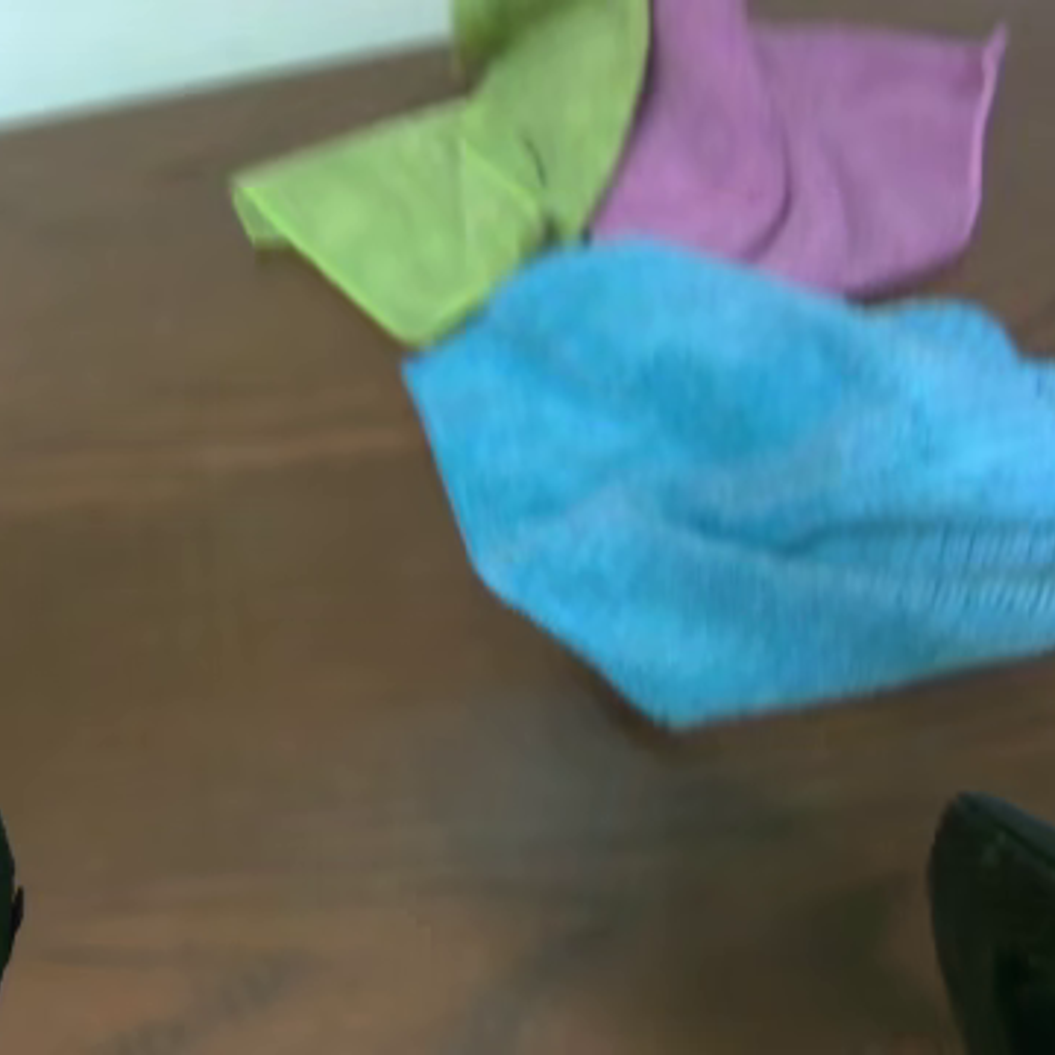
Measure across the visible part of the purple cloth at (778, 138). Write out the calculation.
Physical size ≈ 15.1 cm
Opposite edges: (636, 116), (981, 171)
Size in the image = √((981 - 636)² + (171 - 116)²) = 349 px
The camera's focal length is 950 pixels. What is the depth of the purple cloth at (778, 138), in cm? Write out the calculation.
Depth = focal length × physical size / size in the image = 950 × 15.1 / 349 = 41.1 cm
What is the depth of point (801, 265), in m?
0.374
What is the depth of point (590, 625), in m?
0.290
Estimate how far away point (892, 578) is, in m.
0.265
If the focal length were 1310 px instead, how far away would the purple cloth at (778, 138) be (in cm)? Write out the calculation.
Depth = focal length × physical size / size in the image = 1310 × 15.1 / 349 = 56.7 cm
